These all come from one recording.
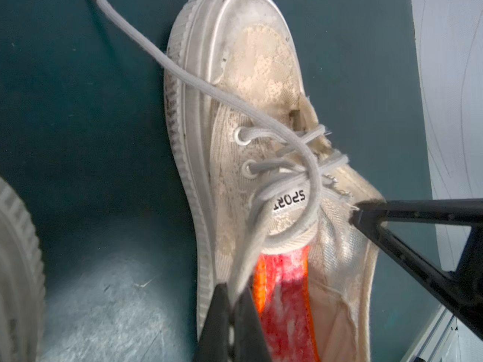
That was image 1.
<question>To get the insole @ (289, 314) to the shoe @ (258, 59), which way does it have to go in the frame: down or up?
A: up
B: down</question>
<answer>A</answer>
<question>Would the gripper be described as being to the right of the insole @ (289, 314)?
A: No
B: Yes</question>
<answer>A</answer>
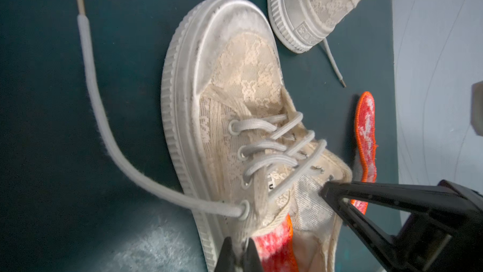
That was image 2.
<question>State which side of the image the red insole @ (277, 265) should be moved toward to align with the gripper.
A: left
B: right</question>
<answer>A</answer>
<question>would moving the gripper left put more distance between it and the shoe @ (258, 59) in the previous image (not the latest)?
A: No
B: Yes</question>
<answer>B</answer>
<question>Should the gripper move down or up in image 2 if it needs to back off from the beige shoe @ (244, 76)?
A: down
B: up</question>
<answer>A</answer>
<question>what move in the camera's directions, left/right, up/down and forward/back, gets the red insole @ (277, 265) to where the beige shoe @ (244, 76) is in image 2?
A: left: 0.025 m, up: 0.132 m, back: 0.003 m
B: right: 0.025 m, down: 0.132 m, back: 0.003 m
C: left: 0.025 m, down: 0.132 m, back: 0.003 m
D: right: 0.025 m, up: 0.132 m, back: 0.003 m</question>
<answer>A</answer>
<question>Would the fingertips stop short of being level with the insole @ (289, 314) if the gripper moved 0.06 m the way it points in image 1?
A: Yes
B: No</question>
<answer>B</answer>
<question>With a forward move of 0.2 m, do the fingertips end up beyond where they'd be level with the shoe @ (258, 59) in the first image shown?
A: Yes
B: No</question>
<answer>A</answer>
